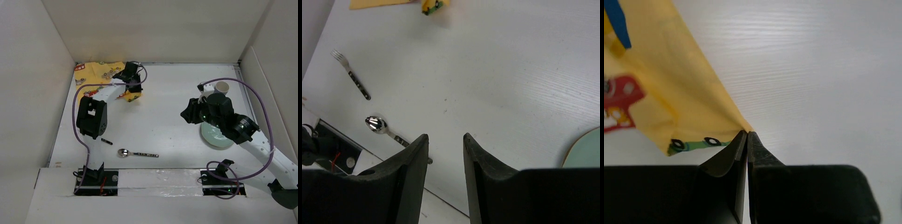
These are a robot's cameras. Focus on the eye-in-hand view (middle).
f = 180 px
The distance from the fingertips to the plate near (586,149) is 300 mm.
